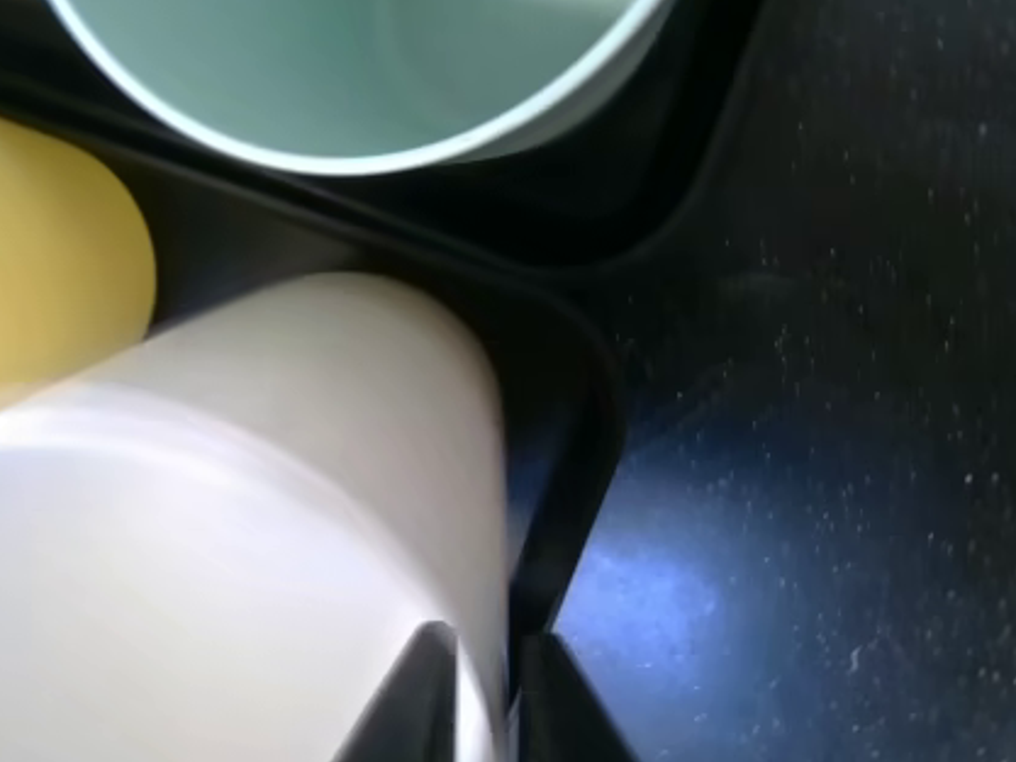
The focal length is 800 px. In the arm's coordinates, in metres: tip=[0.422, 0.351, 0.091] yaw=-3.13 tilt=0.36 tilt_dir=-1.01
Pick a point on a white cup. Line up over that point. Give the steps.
White cup: at (118, 597)
Where the gripper would land: (566, 486)
Offset right in the image ~ -0.049 m
Offset up in the image ~ 0.004 m
Image right, in the arm's axes = (cos(yaw), sin(yaw)) = (cos(-3.13), sin(-3.13)) = (-1.000, -0.012)
Image up, in the arm's axes = (-sin(yaw), cos(yaw)) = (0.012, -1.000)
Move = offset right * image right + offset up * image up = -0.049 * (-1.000, -0.012) + 0.004 * (0.012, -1.000) = (0.049, -0.003) m
New position = tip + move = (0.422, 0.351) + (0.049, -0.003) = (0.471, 0.348) m
Distance to move = sqrt(0.049**2 + (-0.003)**2) = 0.049 m
Lined up already (within 0.02 m)? 0.049 >= 0.02, so no
